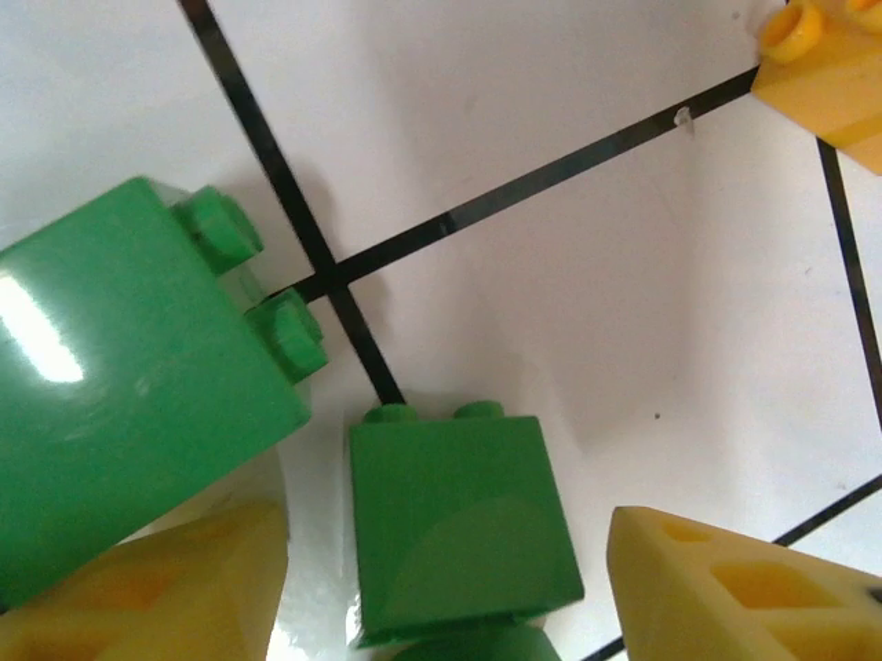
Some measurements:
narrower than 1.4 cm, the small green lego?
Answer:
No.
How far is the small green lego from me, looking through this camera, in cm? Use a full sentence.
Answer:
The scene depth at the small green lego is 8 cm.
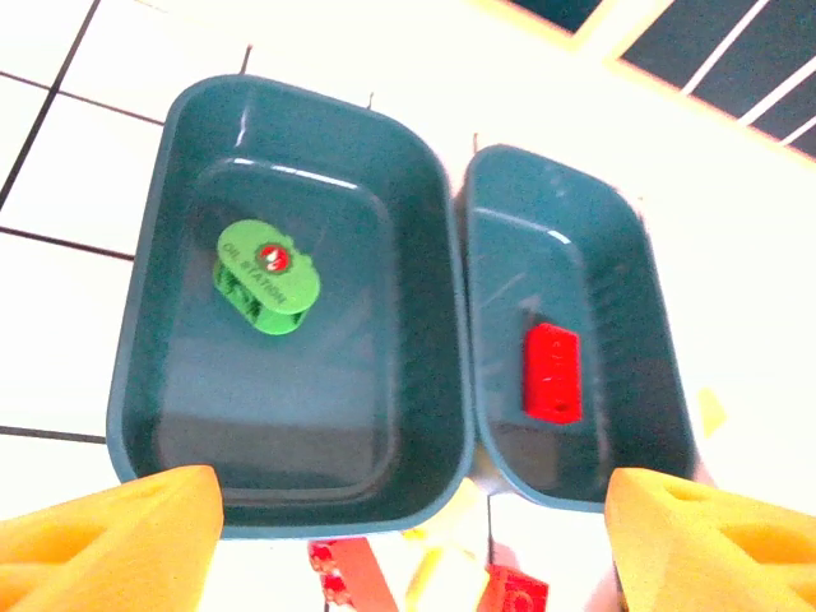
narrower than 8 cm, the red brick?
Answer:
Yes.
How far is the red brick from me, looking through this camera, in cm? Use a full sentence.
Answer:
The scene depth at the red brick is 35 cm.
